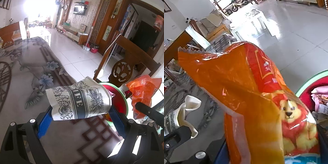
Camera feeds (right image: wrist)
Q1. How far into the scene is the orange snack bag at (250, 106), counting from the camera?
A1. About 8.5 cm.

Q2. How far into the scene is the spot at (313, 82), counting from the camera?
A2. About 32.5 cm.

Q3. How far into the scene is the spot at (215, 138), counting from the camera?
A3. About 29.6 cm.

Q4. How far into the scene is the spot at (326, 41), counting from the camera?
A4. About 133.7 cm.

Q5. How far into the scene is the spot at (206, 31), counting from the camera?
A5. About 318.4 cm.

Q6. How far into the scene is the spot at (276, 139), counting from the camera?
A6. About 7.6 cm.

